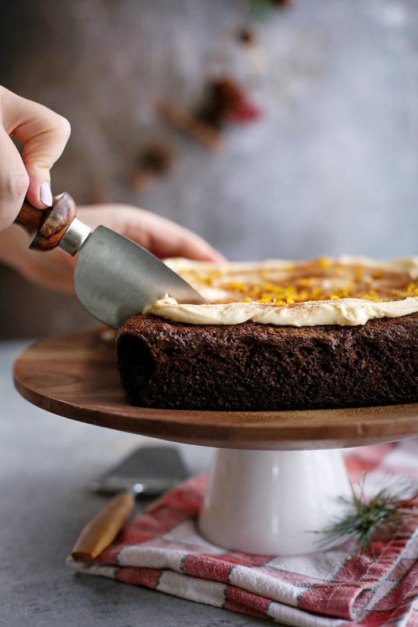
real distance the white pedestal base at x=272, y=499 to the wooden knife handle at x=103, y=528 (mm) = 105
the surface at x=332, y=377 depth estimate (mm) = 474
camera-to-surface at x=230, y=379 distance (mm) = 474
